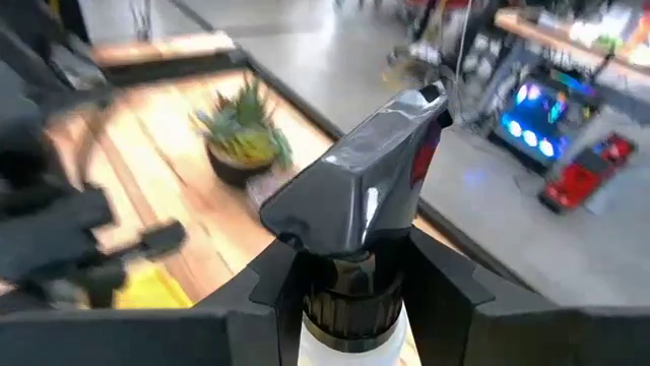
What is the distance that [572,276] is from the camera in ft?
5.451

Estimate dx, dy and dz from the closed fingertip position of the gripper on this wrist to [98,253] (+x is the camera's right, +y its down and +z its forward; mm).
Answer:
(-167, 30, 118)

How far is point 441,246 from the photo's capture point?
0.085 meters

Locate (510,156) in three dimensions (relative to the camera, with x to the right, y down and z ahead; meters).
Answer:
(1.367, -0.202, 2.394)

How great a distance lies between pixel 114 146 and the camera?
490mm

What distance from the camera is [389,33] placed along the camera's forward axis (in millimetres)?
3933

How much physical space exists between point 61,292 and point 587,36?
259.2 cm

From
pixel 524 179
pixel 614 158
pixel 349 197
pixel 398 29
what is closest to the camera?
pixel 349 197

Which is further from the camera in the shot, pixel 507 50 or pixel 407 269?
pixel 507 50

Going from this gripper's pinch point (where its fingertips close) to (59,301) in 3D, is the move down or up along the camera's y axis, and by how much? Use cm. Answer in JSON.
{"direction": "down", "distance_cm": 5.9}

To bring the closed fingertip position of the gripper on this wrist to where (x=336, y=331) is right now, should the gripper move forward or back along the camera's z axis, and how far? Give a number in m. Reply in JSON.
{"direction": "back", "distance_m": 0.021}

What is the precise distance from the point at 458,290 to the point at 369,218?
23 mm

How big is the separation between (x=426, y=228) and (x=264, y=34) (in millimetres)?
3199

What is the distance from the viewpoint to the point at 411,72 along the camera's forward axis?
3185 millimetres

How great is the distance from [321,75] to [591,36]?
1814 mm

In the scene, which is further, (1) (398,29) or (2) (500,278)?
(1) (398,29)

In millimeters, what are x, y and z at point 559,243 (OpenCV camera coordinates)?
(1314, 332, 1818)

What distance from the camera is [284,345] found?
2.63 inches

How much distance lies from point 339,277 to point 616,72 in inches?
93.99

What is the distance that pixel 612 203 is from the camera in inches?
86.40

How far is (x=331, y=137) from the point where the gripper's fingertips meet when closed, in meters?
0.515

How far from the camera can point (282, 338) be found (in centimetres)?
6.4

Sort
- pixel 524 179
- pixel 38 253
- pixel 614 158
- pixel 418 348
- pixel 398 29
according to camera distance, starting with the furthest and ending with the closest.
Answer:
pixel 398 29 > pixel 524 179 > pixel 614 158 > pixel 38 253 > pixel 418 348

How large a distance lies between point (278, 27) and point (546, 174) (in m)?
2.790

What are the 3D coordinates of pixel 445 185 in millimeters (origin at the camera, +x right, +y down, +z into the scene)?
(752, 11, 2027)

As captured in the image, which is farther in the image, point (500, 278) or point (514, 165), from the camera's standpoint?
point (514, 165)

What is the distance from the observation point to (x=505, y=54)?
7.880 feet
